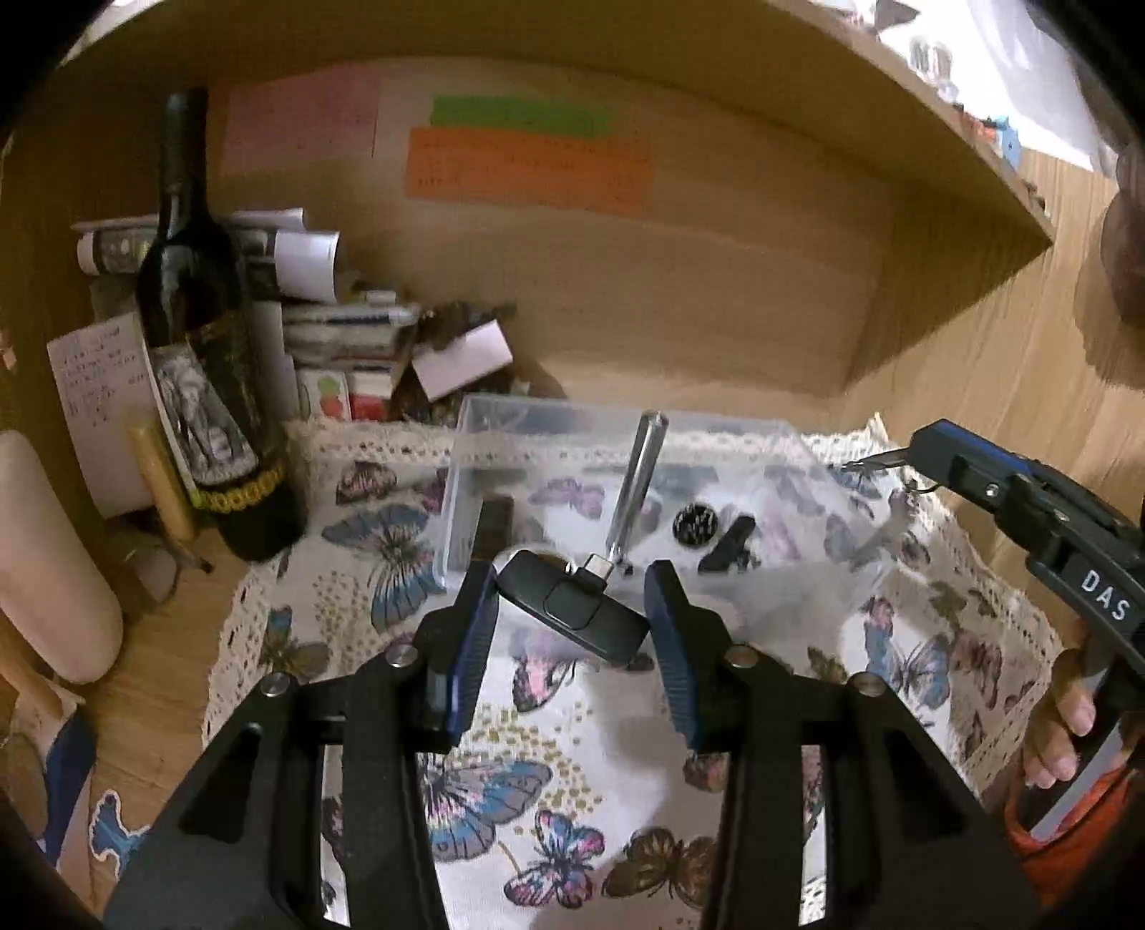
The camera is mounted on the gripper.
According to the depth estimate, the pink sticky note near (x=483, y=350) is 0.32 meters from the camera.
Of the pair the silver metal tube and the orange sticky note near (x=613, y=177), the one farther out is the orange sticky note.
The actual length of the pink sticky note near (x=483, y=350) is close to 0.07 meters.
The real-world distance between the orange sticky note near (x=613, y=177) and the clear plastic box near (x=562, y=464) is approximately 0.25 meters.
